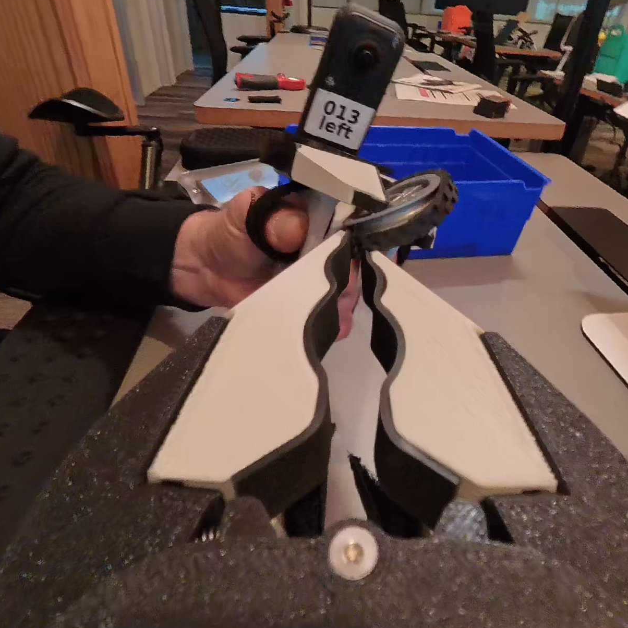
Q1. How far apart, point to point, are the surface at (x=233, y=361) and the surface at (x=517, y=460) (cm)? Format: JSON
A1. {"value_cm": 5.4}

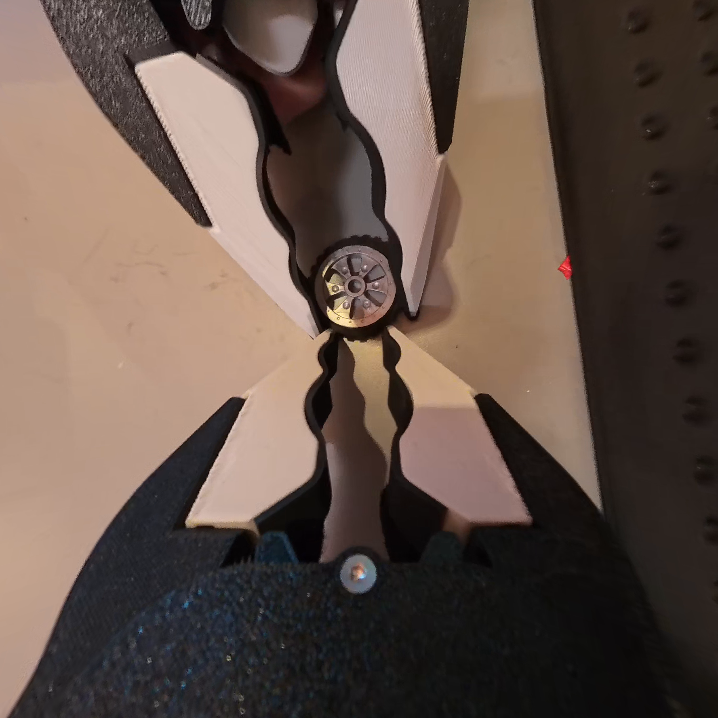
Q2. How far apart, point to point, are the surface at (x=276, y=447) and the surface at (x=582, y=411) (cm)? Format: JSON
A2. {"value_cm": 13.3}

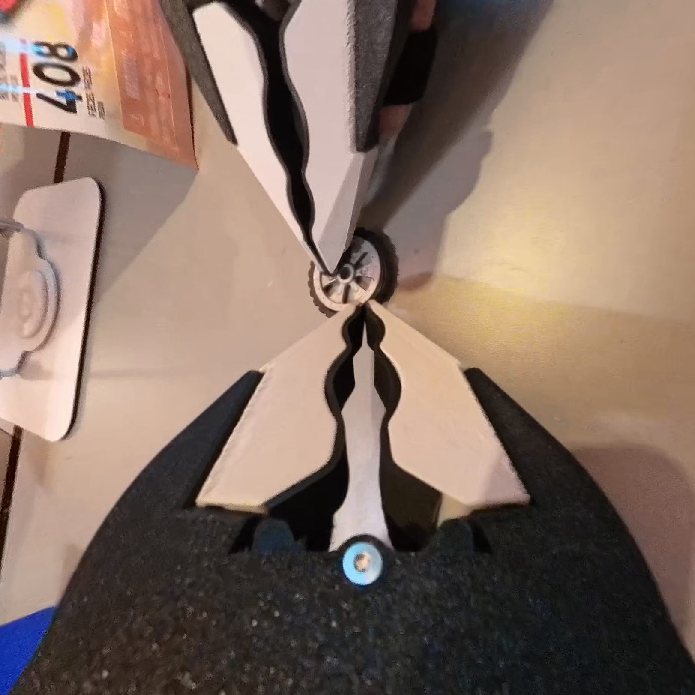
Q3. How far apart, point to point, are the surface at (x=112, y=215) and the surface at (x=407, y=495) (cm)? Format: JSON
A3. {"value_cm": 33.4}

